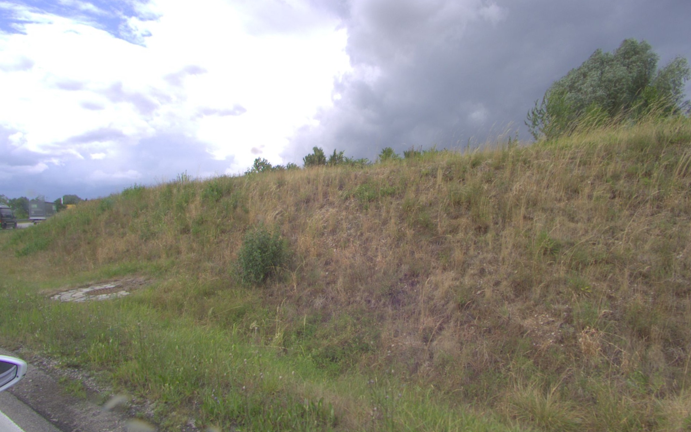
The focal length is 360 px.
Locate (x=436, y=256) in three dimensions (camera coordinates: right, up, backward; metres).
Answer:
(1.64, -0.70, -6.48)

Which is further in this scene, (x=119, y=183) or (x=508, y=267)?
(x=119, y=183)

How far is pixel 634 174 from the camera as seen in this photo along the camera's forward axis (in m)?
6.62

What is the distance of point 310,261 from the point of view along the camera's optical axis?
764 centimetres

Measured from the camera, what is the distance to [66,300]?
22.6ft

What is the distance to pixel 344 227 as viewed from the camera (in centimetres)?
827

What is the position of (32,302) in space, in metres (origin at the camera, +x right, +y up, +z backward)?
(-5.47, -1.45, -6.24)

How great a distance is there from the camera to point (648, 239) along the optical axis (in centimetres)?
530

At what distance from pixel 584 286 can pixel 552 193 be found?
2351mm

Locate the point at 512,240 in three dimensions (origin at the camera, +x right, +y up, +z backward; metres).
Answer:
(2.89, -0.40, -6.19)

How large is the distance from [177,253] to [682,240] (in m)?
10.8

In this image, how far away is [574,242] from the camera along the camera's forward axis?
5745mm

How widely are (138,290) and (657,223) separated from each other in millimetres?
9506

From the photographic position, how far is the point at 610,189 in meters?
6.39

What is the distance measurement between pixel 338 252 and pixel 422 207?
2081mm

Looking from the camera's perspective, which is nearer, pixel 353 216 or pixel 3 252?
pixel 353 216

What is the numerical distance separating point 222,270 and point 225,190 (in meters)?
5.29

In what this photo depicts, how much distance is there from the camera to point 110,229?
14.2 meters

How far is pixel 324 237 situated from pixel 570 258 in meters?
4.88

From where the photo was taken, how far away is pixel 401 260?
665cm

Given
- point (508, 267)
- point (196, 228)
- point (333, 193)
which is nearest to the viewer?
point (508, 267)

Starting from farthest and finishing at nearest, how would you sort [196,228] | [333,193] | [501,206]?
[196,228], [333,193], [501,206]
